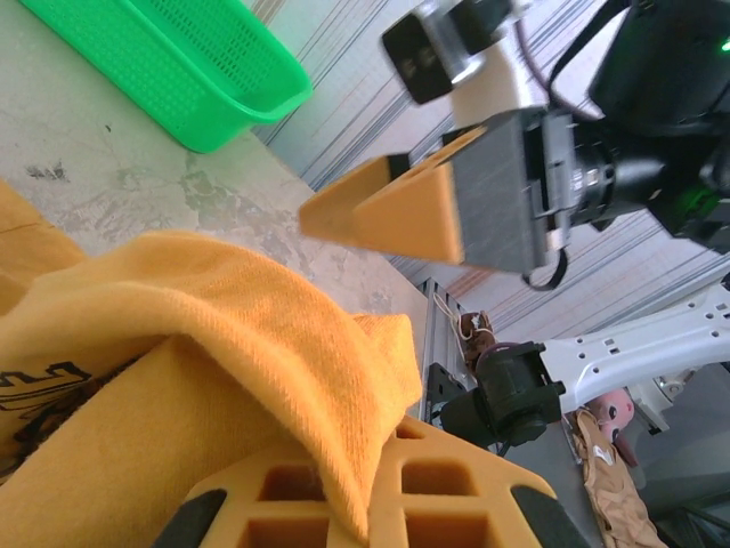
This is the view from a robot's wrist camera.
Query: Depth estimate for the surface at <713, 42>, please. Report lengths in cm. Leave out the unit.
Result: 19.4
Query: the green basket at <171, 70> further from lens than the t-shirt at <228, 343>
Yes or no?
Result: yes
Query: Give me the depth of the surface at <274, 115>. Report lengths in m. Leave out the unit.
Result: 0.483
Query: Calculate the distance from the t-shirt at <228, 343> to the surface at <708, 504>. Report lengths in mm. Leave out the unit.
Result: 3940
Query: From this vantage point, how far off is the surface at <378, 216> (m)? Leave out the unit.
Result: 0.165
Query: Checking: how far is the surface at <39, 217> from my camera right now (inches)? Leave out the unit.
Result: 12.2
